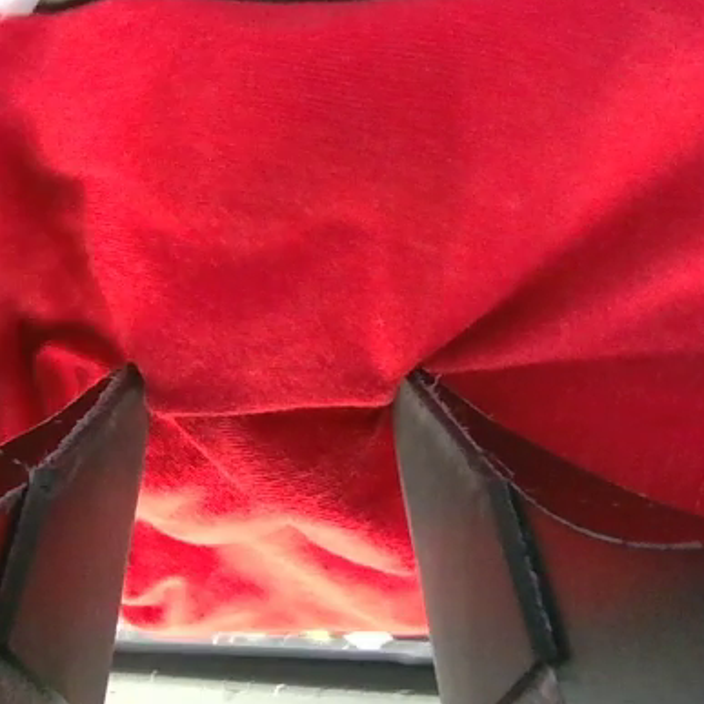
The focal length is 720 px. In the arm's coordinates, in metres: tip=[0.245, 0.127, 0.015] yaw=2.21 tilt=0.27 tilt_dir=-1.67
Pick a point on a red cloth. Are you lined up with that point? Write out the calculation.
Red cloth: pixel (557, 190)
Going straight down, the gripper lands at: (268, 382)
Gap right in the picture ~ 0.046 m
Gap up in the picture ~ 0.055 m
Picture right, in the arm's axes = (cos(yaw), sin(yaw)) = (cos(2.21), sin(2.21)) = (-0.597, 0.803)
Picture up, in the arm's axes = (-sin(yaw), cos(yaw)) = (-0.803, -0.597)
Move = gap right * picture right + gap up * picture up = 0.046 * (-0.597, 0.803) + 0.055 * (-0.803, -0.597) = (-0.072, 0.004) m
Goal = tip + move = (0.245, 0.127) + (-0.072, 0.004) = (0.173, 0.131) m
Distance to move = sqrt((-0.072)**2 + 0.004**2) = 0.072 m
Lined up (within 0.02 m)? 0.072 >= 0.02, so no
